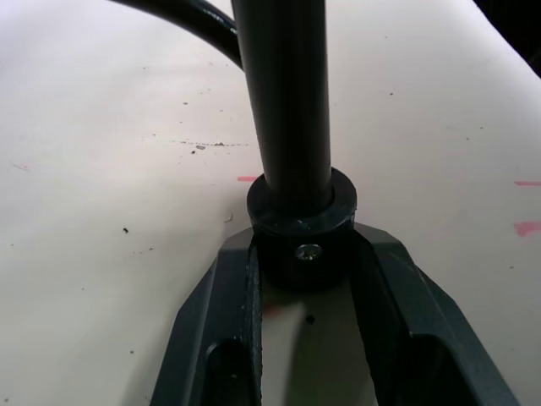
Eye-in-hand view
**Question:** please estimate depth for the surface at (185, 99)
Report lengths in cm. No need to be exact.
**Answer:** 16 centimetres

**Question:** What's the distance from my viewpoint to the surface at (183, 136) (cm)? No need to be exact.
**Answer:** 14 centimetres

**Question:** Tell me the distance from the viewpoint to the surface at (281, 82). Report lengths in cm. No need to be exact.
**Answer:** 6 centimetres

**Question:** What's the distance to the surface at (292, 174) from the camera position (cm)? No need to be exact.
**Answer:** 7 centimetres

**Question:** Is it the surface at (319, 69) or the surface at (174, 240) that's farther from the camera?
**Answer:** the surface at (174, 240)

**Question:** Please give distance of the surface at (319, 69) from the surface at (292, 174). Report lengths in cm. No need to be exact.
**Answer:** 2 centimetres

